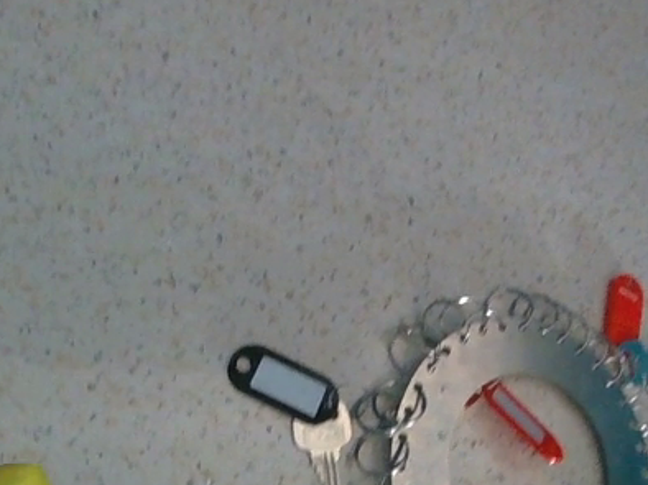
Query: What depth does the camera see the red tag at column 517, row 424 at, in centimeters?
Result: 28.2 cm
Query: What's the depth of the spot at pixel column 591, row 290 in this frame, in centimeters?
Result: 33.5 cm
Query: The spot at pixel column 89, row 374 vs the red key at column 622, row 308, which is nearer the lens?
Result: The spot at pixel column 89, row 374
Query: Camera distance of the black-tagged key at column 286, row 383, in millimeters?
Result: 266 mm
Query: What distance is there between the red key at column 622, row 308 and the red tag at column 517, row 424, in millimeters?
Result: 100 mm
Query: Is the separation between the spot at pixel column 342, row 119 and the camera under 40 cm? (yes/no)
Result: Yes
